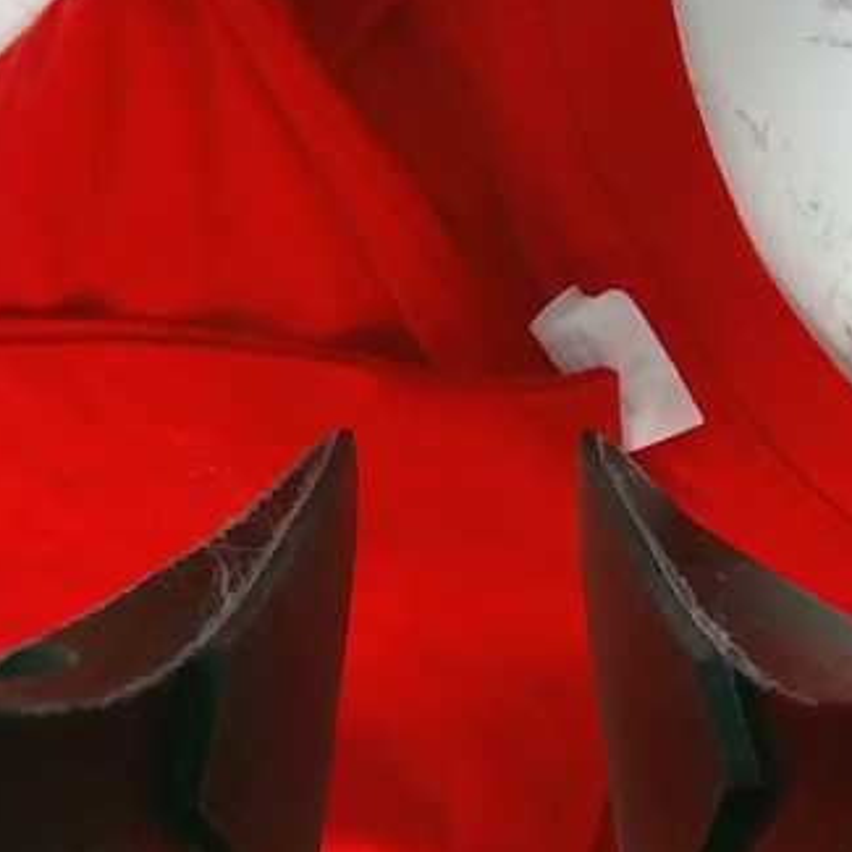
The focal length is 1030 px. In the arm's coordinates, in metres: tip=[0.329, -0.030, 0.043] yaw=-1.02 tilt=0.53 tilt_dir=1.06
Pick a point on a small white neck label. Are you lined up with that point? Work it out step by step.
Small white neck label: at (583, 331)
Where the gripper would land: (486, 426)
Error right in the picture ≈ 0.014 m
Error up in the picture ≈ 0.015 m
Picture right, in the arm's axes = (cos(yaw), sin(yaw)) = (cos(-1.02), sin(-1.02)) = (0.523, -0.852)
Picture up, in the arm's axes = (-sin(yaw), cos(yaw)) = (0.852, 0.523)
Move = error right * picture right + error up * picture up = 0.014 * (0.523, -0.852) + 0.015 * (0.852, 0.523) = (0.020, -0.004) m
New position = tip + move = (0.329, -0.030) + (0.020, -0.004) = (0.349, -0.034) m
Distance to move = sqrt(0.020^2 + (-0.004)^2) = 0.02040 m
Lined up (within 0.02 m)? 0.02040 >= 0.02, so no
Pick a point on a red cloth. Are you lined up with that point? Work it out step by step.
Red cloth: at (357, 103)
Where the gripper would land: (486, 426)
Error right in the picture ≈ -0.021 m
Error up in the picture ≈ 0.047 m
Picture right, in the arm's axes = (cos(yaw), sin(yaw)) = (cos(-1.02), sin(-1.02)) = (0.523, -0.852)
Picture up, in the arm's axes = (-sin(yaw), cos(yaw)) = (0.852, 0.523)
Move = error right * picture right + error up * picture up = -0.021 * (0.523, -0.852) + 0.047 * (0.852, 0.523) = (0.029, 0.042) m
New position = tip + move = (0.329, -0.030) + (0.029, 0.042) = (0.358, 0.012) m
Distance to move = sqrt(0.029^2 + 0.042^2) = 0.051 m
Lined up (within 0.02 m)? 0.051 >= 0.02, so no
